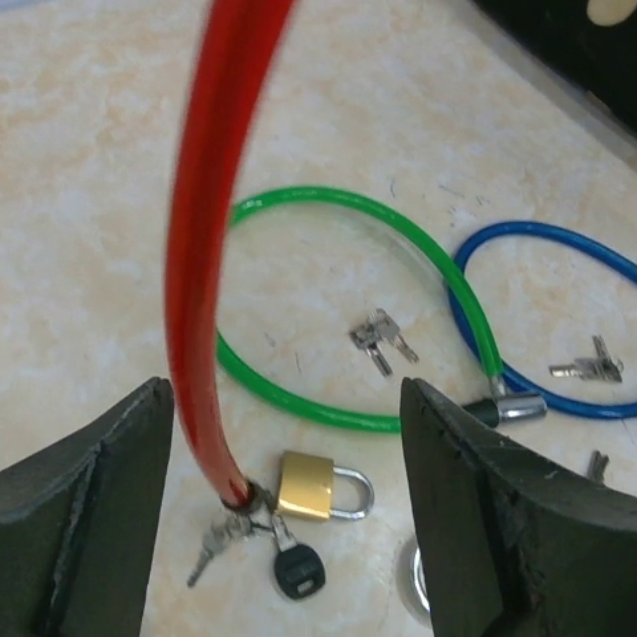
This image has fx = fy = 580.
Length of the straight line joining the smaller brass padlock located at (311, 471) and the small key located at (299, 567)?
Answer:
That's roughly 53 mm.
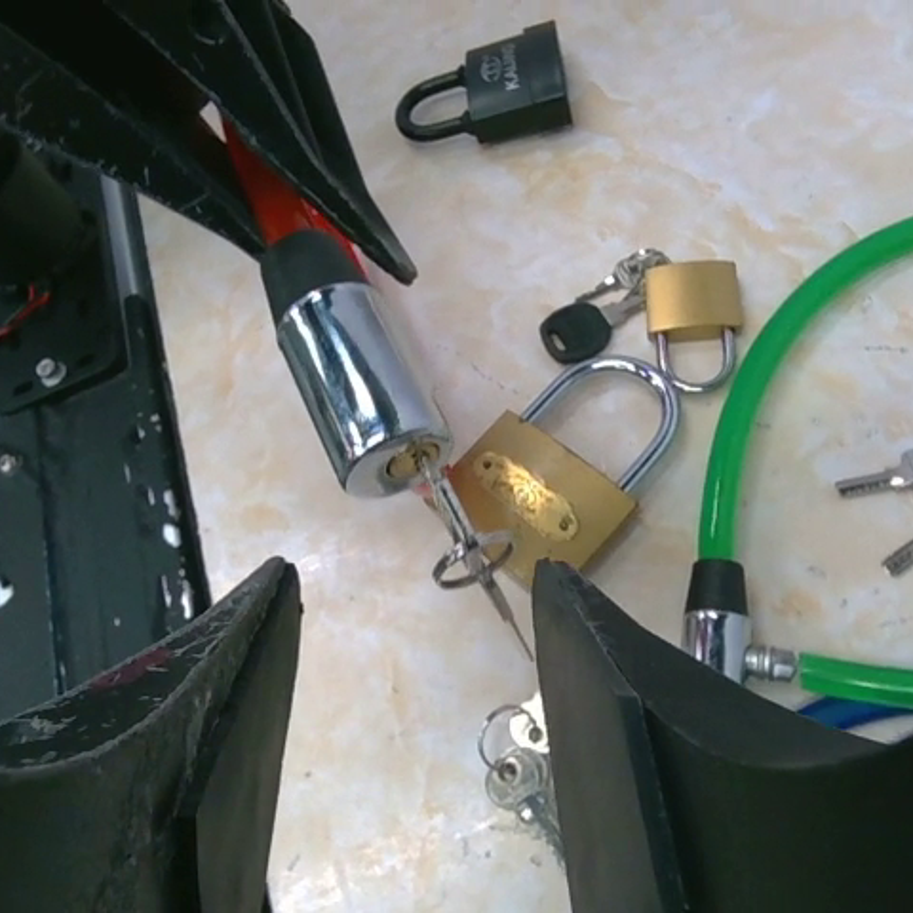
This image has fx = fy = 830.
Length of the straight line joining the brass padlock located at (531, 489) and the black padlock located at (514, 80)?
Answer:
That's roughly 212 mm.
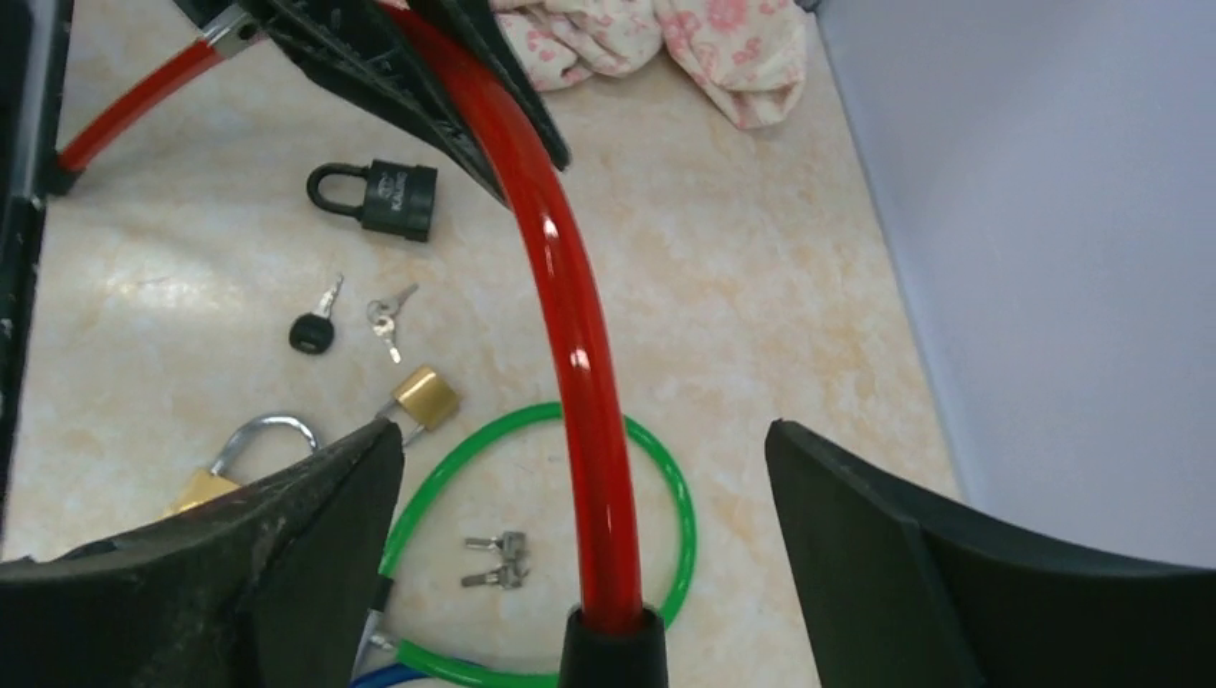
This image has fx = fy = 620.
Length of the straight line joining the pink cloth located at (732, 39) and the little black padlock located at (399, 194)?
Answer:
That's roughly 366 mm.
